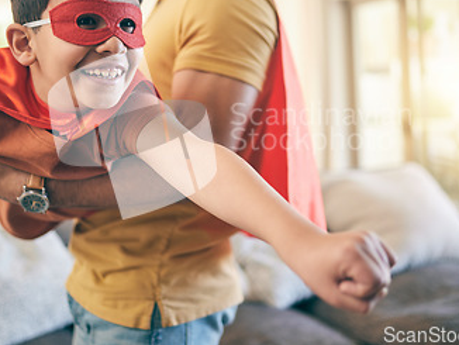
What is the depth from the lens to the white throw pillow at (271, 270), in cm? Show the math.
Edges: (232, 238), (293, 304)
Physical size across the view ≈ 28.8 cm
Size in pixels = √((293 - 232)² + (304 - 238)²) = 90 px
Focal length ≈ 510 px
Depth = focal length × physical size / size in pixels = 510 × 28.8 / 90 = 163.2 cm
